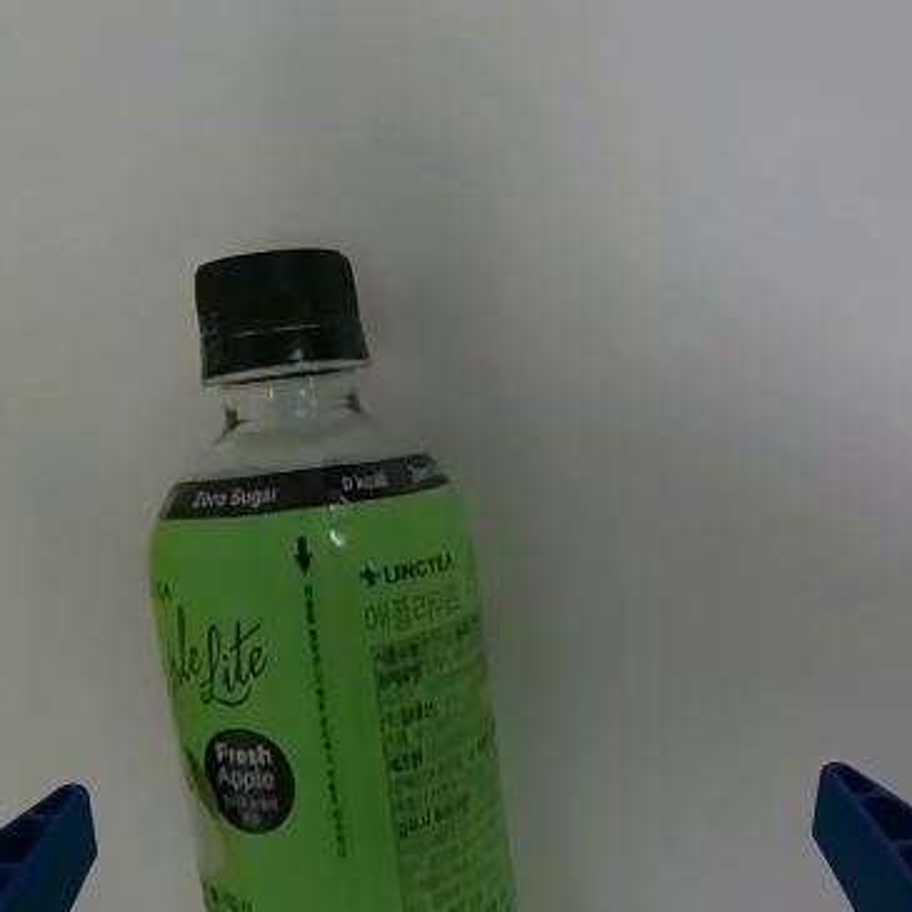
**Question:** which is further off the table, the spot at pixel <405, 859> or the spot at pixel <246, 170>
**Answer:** The spot at pixel <405, 859>.

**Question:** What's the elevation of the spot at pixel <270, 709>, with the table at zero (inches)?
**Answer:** 2.6 inches.

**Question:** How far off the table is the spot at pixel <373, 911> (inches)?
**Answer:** 2.4 inches.

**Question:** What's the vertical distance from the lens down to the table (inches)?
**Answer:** 8.1 inches.

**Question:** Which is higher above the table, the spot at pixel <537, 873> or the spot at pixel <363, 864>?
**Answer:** The spot at pixel <363, 864>.

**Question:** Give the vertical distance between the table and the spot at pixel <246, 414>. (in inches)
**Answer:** 1.8 inches.

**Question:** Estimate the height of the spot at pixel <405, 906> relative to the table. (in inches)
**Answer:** 2.3 inches.

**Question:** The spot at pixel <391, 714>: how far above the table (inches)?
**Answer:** 2.2 inches.

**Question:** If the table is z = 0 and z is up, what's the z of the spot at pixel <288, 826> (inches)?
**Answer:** 2.6 inches.

